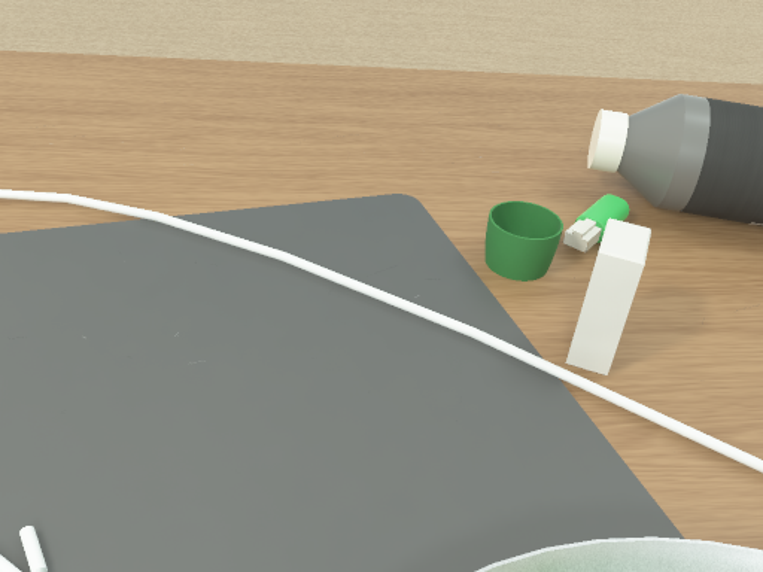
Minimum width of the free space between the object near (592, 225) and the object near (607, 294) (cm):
5.5
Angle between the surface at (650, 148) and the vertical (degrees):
19
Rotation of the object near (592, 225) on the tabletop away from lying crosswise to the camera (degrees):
54
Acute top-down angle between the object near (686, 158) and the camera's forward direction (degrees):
84
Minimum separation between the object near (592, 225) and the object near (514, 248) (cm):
1.2
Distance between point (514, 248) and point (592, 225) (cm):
5.4
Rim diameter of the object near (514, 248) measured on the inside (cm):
3.0
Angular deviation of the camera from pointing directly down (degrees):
55
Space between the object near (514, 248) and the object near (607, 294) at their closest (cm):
3.2
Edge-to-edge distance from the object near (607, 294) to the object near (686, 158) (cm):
10.1
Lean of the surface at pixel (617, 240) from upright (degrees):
90
